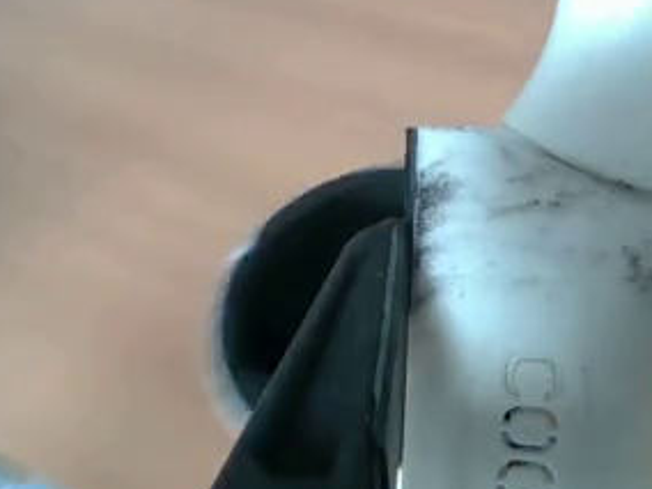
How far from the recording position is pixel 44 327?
61.2 cm

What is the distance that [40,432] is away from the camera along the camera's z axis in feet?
1.81

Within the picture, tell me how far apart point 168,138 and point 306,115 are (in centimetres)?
12.6

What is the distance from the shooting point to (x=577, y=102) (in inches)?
4.79

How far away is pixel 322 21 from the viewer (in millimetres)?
786

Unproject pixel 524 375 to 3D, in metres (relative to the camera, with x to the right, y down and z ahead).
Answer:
(0.033, 0.022, 0.120)

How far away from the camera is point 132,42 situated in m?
0.83

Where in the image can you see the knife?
(614,19)

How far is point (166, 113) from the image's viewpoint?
2.439 feet

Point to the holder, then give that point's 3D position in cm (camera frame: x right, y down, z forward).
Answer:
(292, 285), at (-1.3, 1.8, 32.7)

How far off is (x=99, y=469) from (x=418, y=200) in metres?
0.45

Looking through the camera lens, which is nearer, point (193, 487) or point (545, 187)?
point (545, 187)

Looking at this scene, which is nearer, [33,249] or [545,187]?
[545,187]

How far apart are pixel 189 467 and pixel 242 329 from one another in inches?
8.86

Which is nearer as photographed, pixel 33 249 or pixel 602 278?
pixel 602 278

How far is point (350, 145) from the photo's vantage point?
66.0 cm

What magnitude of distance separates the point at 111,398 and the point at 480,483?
0.47m

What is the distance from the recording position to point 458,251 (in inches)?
4.87

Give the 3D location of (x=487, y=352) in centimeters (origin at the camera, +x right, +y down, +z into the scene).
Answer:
(2.7, 1.8, 12.1)
